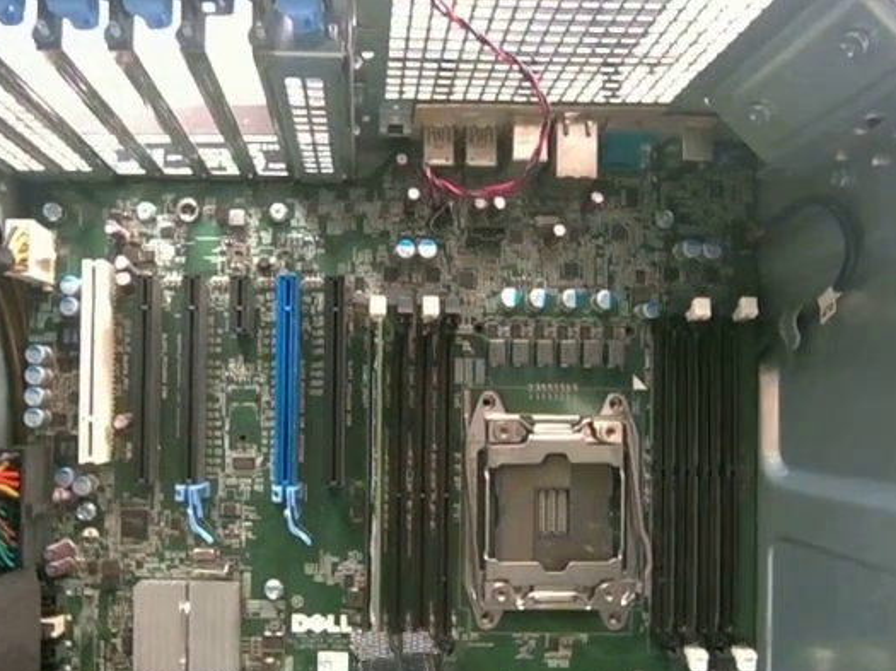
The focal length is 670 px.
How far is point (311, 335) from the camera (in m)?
0.295
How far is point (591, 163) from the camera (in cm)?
26.7
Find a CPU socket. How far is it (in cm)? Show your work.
Location: (550, 547)
Endpoints: (552, 607), (554, 414)
Span in pixels = sqrt((554 - 552)**2 + (607 - 414)**2) = 193 px
Real span ~ 8.3 cm
Depth = focal length * real span / span in pixels = 670 * 8.3 / 193 = 28.8 cm
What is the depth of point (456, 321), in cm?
28.3
